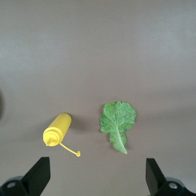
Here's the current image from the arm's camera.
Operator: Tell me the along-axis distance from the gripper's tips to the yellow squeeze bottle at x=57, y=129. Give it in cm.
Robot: 22.8 centimeters ahead.
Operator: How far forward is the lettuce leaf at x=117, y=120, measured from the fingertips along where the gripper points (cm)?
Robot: Approximately 35.4 centimeters.
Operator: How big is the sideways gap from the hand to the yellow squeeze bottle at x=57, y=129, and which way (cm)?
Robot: Best guess: 11.3 centimeters to the left.
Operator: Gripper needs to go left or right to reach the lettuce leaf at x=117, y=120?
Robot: Pretty sure it's right.
